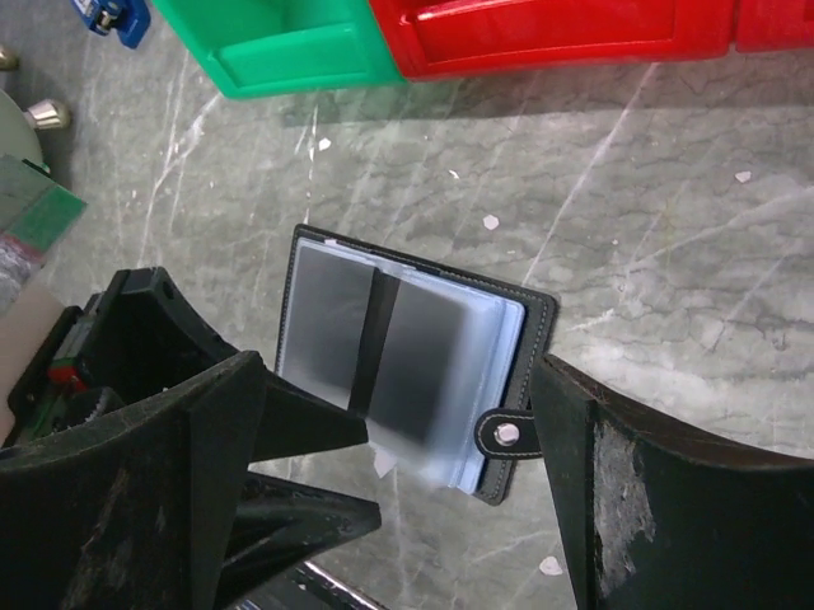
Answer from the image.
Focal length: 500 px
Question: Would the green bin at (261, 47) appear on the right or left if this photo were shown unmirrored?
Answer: Left

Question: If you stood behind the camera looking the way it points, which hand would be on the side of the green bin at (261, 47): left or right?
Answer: Left

